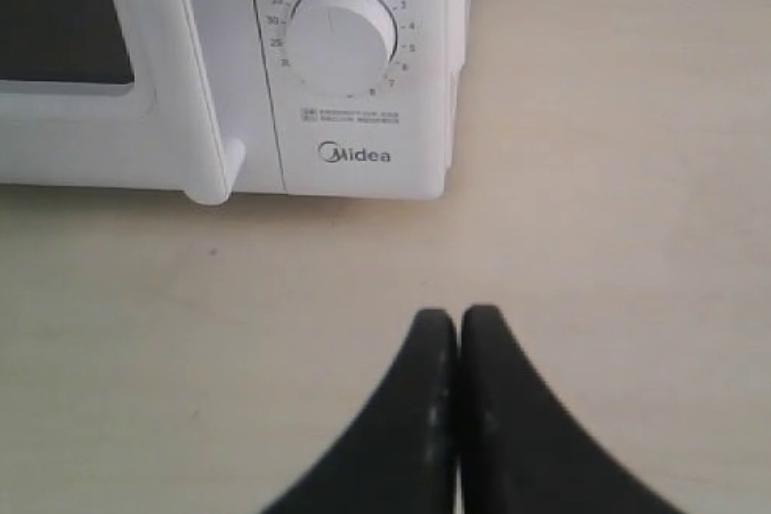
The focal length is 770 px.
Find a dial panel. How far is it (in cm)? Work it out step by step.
Pixel: (346, 0)
Opposite edges: (255, 5), (444, 5)
Apparent size = 444 - 255 = 189 px
Physical size ≈ 8.2 cm
Distance from the camera = focal length * physical size / apparent size = 770 * 8.2 / 189 = 33.4 cm
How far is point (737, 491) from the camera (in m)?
0.288
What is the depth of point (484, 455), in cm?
8.2
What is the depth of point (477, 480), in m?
0.090
